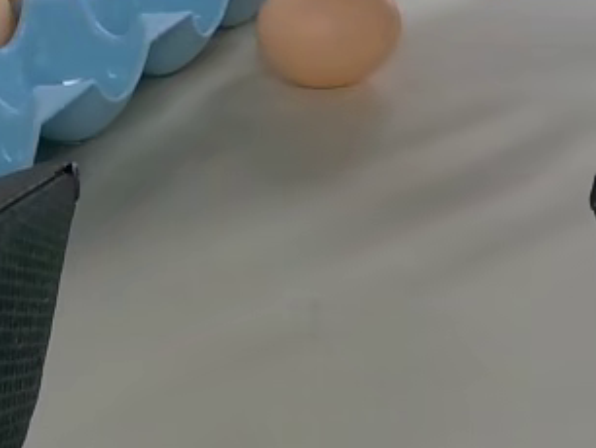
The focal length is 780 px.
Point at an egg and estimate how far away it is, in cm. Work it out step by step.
Position in the image: (328, 26)
Opposite edges: (258, 29), (400, 29)
Span in the image = 400 - 258 = 142 px
Real span ~ 5.0 cm
Distance from the camera = focal length * real span / span in the image = 780 * 5.0 / 142 = 27.5 cm
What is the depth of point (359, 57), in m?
0.263
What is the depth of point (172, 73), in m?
0.304
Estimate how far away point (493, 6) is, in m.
0.339
